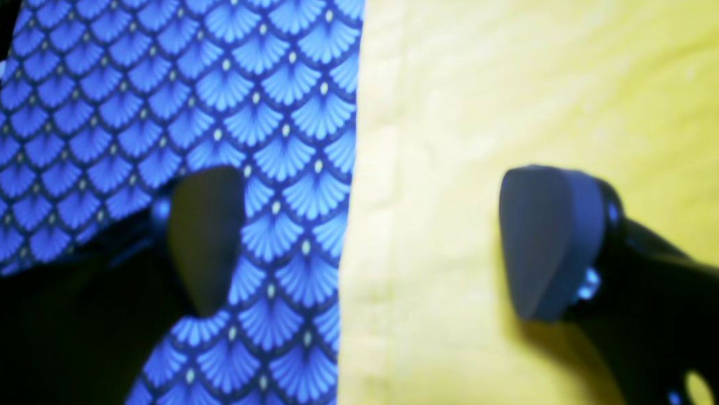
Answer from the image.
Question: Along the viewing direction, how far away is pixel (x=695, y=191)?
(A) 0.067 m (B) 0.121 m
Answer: B

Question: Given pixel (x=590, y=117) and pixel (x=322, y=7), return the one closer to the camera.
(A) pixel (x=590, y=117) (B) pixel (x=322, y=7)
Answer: A

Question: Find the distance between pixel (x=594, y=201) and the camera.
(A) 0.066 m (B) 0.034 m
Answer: A

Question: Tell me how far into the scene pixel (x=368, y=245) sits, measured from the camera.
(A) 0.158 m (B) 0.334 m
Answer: A

